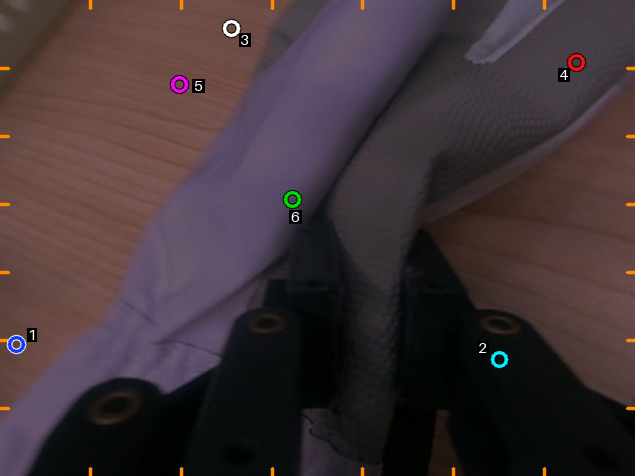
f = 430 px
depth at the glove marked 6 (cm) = 8.7
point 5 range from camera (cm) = 19.5
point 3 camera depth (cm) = 20.1
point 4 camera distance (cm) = 9.4
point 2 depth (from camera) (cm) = 6.0
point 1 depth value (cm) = 16.0
